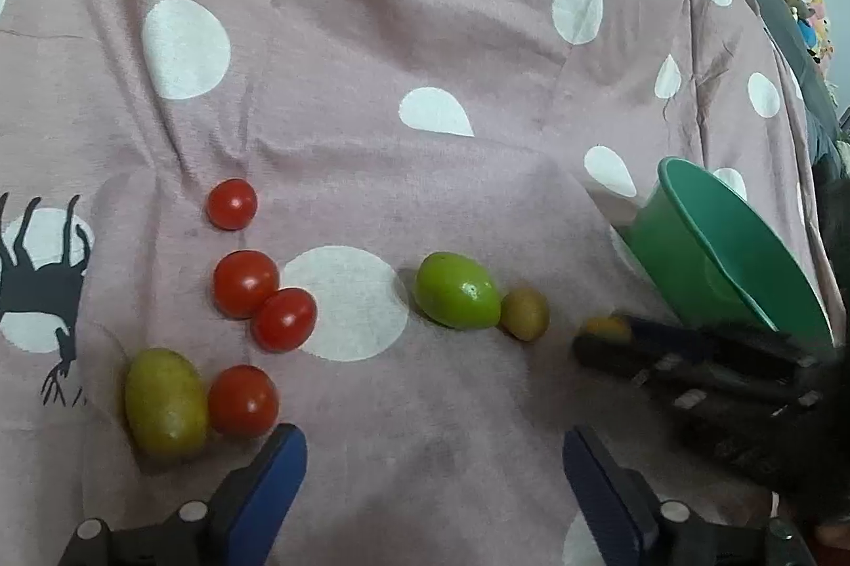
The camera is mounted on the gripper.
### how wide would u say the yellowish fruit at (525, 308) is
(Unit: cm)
2.5

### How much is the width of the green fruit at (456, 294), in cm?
4.3

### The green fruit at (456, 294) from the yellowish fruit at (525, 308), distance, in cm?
3.8

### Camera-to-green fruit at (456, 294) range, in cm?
18.4

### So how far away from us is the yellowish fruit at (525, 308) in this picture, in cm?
19.7

